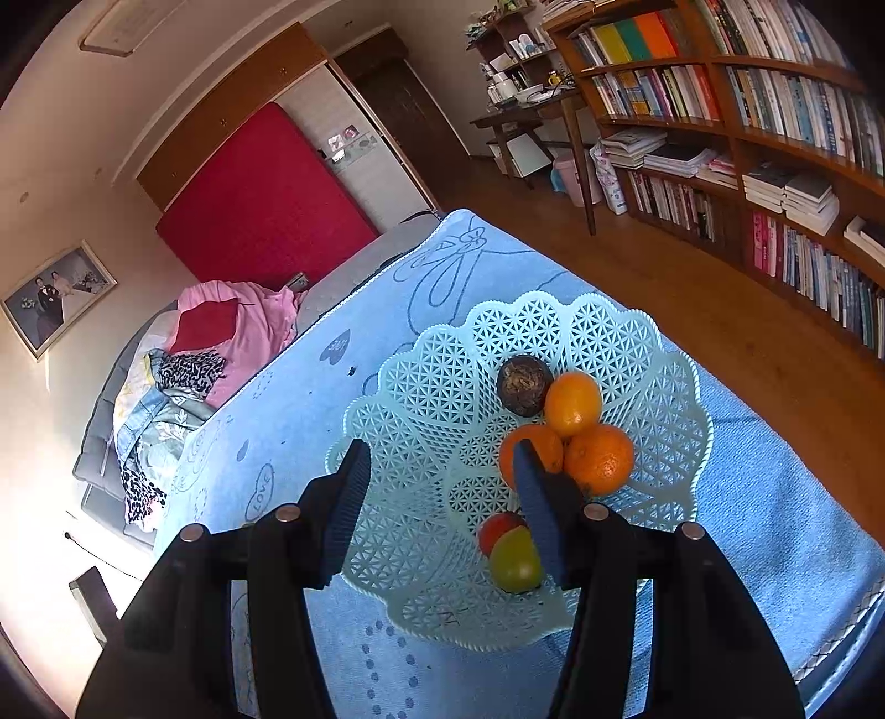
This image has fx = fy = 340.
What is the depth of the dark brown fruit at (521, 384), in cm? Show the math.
Actual size ≈ 4.0 cm
Opposite edges: (512, 412), (532, 356)
Size in the image = √((532 − 512)² + (412 − 356)²) = 59 px
Distance from the camera = focal length × actual size / size in the image = 340 × 4.0 / 59 = 23.1 cm
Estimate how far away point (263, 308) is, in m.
1.902
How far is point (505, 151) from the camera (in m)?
2.281
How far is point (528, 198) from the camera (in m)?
2.363
